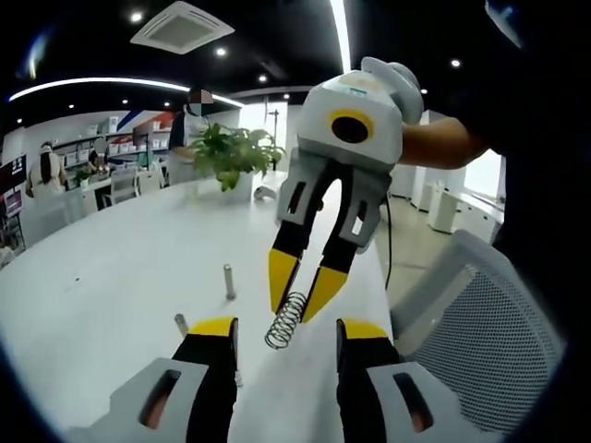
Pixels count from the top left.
1. Where along the depth axis is the point at (211, 171), counting from the camera? Round it. Spell it out.
Sixty-eight centimetres.
2. So how far away from us is the point at (307, 86) in this picture? Round it. Spell it out.
Four hundred five centimetres.
3. Distance, the point at (268, 376) to the point at (211, 171)? Round it. Spell it out.
Seventy centimetres.
